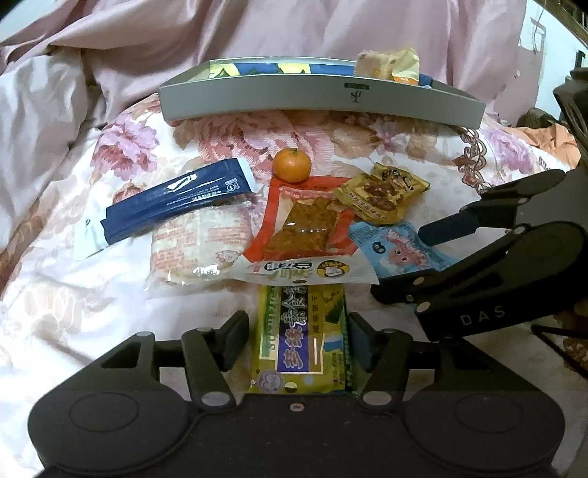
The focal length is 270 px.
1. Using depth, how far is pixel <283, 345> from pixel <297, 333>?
1.0 centimeters
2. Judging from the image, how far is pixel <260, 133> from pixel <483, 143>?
27.2 centimeters
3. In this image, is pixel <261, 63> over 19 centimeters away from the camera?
Yes
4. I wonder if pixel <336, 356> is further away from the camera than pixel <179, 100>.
No
